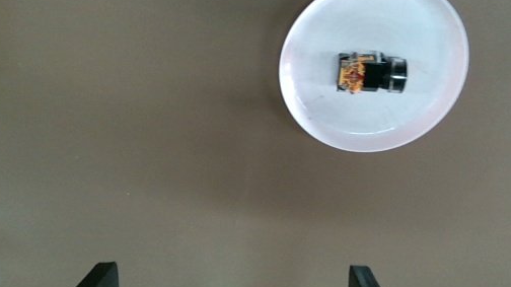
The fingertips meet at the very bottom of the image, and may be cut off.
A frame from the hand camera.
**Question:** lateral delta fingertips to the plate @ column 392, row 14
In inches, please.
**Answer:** right: 5.4

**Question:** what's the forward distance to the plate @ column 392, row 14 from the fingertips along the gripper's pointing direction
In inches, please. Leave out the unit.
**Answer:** 9.0

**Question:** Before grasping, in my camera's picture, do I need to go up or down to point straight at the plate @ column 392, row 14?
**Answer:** up

